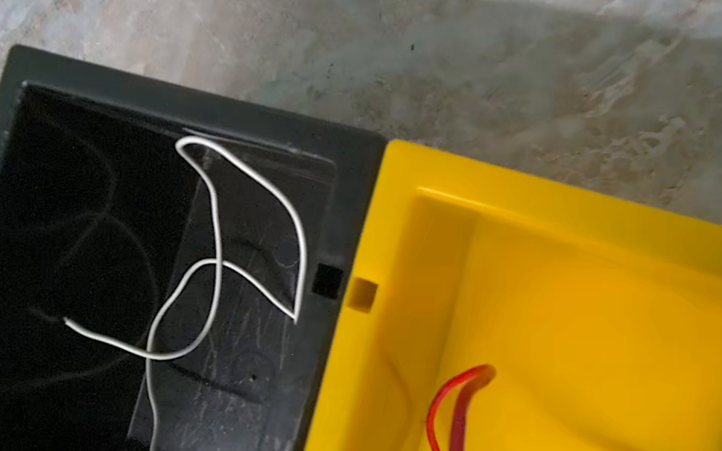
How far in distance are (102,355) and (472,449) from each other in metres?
0.142

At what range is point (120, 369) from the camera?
22.2 cm

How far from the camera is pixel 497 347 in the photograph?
17.6 centimetres

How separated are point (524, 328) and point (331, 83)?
0.121m

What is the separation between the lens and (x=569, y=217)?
0.330 ft

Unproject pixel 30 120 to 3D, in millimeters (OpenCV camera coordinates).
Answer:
(-94, -29, 167)

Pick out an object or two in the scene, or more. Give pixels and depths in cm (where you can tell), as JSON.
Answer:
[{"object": "red cable", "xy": [471, 384]}, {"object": "yellow bin", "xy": [647, 220], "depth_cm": 9.5}]

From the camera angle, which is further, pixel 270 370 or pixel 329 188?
pixel 270 370

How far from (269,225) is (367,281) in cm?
10.8

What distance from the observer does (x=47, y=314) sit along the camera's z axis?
0.189 metres

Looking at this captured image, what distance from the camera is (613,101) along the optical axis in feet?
0.556

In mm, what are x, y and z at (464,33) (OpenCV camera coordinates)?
(43, -72, 194)

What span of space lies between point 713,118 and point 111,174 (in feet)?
0.697

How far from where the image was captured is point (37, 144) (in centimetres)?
17.1

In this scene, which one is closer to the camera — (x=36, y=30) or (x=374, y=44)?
(x=374, y=44)

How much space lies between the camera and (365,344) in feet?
0.385

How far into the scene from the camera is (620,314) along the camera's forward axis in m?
0.160

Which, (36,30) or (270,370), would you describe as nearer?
(270,370)
